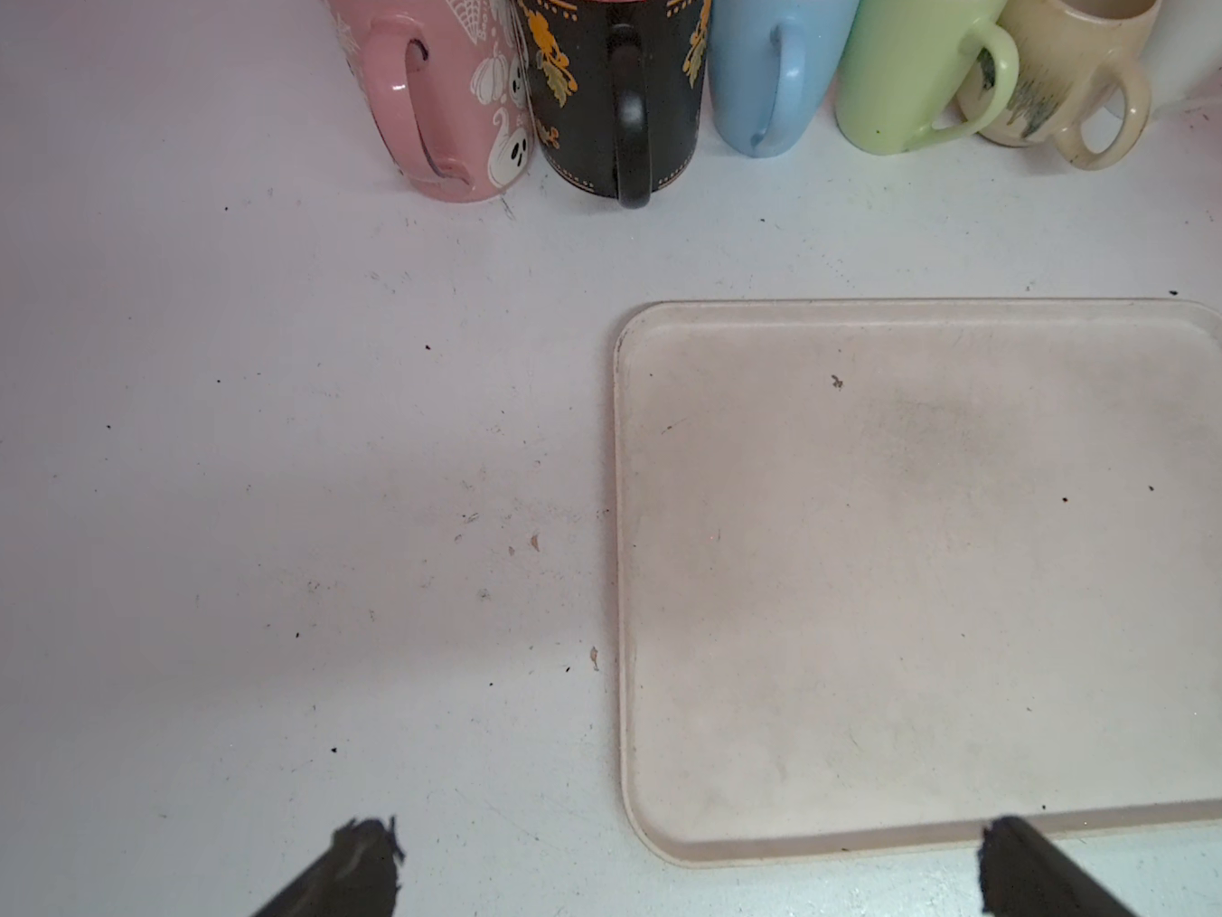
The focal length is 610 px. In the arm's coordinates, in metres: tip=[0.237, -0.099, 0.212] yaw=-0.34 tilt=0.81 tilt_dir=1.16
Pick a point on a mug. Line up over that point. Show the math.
Mug: pixel (427, 42)
Where the gripper would land: (648, 782)
Offset right in the picture: about -0.107 m
Offset up in the picture: about 0.294 m
Picture right, in the arm's axes = (cos(yaw), sin(yaw)) = (cos(-0.34), sin(-0.34)) = (0.943, -0.333)
Picture up, in the arm's axes = (-sin(yaw), cos(yaw)) = (0.333, 0.943)
Move = offset right * picture right + offset up * picture up = -0.107 * (0.943, -0.333) + 0.294 * (0.333, 0.943) = (-0.003, 0.313) m
Target = tip + move = (0.237, -0.099) + (-0.003, 0.313) = (0.234, 0.214) m
Distance to move = sqrt((-0.003)^2 + 0.313^2) = 0.313 m
Lined up before the move (within 0.02 m)? 0.313 >= 0.02, so no
